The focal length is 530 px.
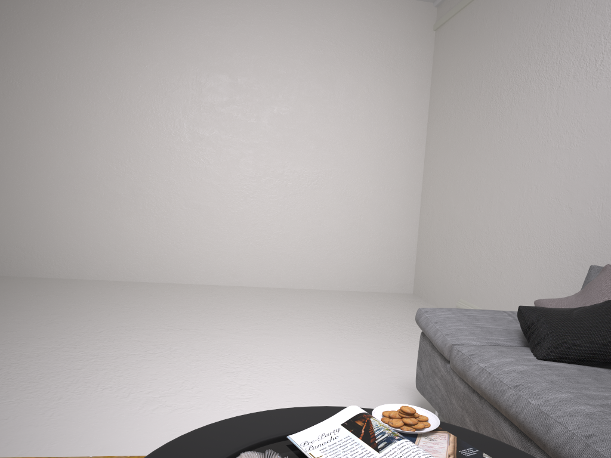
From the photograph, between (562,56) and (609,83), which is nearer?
(609,83)

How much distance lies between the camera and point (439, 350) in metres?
2.23

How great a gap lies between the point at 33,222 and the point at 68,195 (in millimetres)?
422

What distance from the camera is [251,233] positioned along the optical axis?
5.61 meters

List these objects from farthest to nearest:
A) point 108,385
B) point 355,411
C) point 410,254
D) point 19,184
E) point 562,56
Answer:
point 410,254 > point 19,184 > point 562,56 > point 108,385 > point 355,411

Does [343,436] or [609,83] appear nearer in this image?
[343,436]

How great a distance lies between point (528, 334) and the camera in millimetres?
2092

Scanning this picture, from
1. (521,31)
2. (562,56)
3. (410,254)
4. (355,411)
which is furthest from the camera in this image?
(410,254)

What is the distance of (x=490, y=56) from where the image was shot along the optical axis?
14.7 feet

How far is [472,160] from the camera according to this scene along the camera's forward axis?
15.4 feet

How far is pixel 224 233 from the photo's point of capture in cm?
556

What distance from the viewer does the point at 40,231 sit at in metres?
5.24

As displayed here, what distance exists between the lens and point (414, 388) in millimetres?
2887

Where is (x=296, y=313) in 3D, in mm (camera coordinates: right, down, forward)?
(-255, 717, 4522)

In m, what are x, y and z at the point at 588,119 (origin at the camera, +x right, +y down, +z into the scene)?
(1.57, -0.66, 3.17)

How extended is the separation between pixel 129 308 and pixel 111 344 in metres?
1.01

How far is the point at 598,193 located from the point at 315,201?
124 inches

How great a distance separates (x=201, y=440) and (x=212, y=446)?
1.5 inches

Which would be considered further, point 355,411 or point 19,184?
point 19,184

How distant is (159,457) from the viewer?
107 cm

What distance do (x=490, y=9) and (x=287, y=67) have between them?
82.3 inches

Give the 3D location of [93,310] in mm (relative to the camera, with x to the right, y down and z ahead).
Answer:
(-1799, 628, 4077)

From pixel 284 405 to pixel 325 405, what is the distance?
201mm
